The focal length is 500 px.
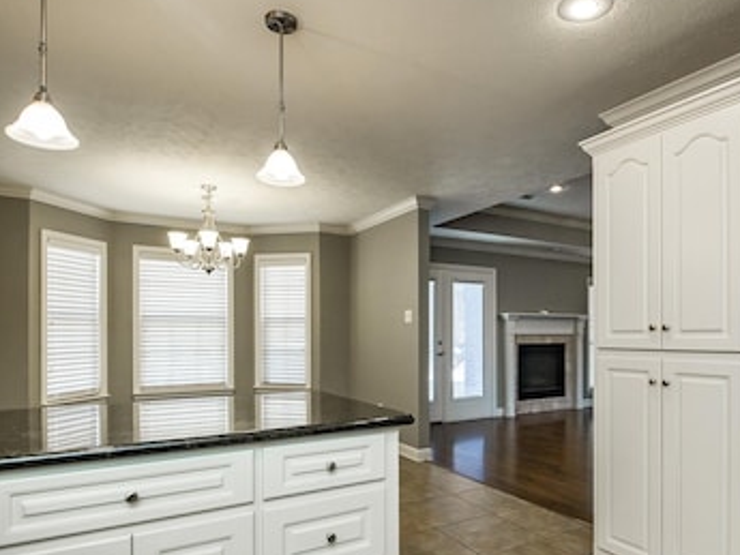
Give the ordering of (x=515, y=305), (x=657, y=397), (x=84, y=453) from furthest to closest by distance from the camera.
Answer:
1. (x=515, y=305)
2. (x=657, y=397)
3. (x=84, y=453)

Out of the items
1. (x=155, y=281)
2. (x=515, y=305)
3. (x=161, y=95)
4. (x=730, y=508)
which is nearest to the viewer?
(x=730, y=508)

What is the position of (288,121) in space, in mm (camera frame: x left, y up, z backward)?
(441, 904, -3161)

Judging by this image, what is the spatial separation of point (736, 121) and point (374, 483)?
204cm

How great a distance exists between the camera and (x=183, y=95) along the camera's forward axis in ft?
9.54

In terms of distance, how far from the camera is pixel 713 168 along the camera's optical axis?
2032 mm

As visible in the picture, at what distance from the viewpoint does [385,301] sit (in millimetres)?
5330

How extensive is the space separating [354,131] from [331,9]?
4.01 feet

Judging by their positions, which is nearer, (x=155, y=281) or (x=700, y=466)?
(x=700, y=466)

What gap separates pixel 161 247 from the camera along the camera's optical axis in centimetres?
595

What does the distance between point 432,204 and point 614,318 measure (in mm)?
2695

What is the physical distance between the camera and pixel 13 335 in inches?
179

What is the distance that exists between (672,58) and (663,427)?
1.70 metres

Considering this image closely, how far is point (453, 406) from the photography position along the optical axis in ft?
21.6

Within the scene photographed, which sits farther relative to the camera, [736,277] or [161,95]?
[161,95]

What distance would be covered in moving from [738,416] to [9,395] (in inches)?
206

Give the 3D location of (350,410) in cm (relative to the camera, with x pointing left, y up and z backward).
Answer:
(6, -53, -195)

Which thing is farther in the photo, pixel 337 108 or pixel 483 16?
pixel 337 108

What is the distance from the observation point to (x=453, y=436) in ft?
18.7

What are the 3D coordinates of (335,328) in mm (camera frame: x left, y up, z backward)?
(334, -633, -5900)

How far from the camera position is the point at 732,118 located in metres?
1.98

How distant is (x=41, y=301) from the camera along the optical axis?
15.8 feet

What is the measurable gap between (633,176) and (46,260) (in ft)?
16.0
